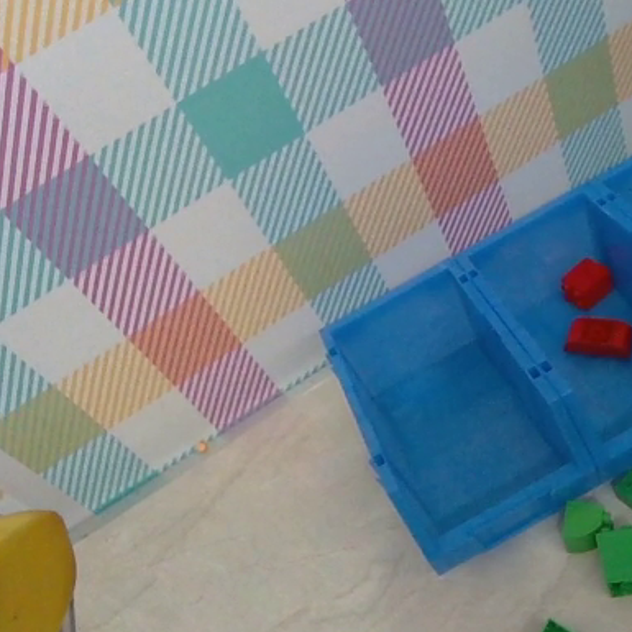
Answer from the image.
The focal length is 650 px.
**Question:** If this photo were flipped upside down, would the green brick near column 624, row 568 appear above the red lego near column 588, row 283?
**Answer:** Yes.

**Question:** For someone behind the camera facing the same way, is the red lego near column 588, row 283 on their right-hand side?
**Answer:** Yes.

**Question:** Nudging the green brick near column 624, row 568 so it sits further from the image's vertical centre line means moving it which way, left or right?
**Answer:** Right.

**Question:** Gust hitting the red lego near column 588, row 283 on its outward-facing side: would it move right or left in the photo?
**Answer:** Left.

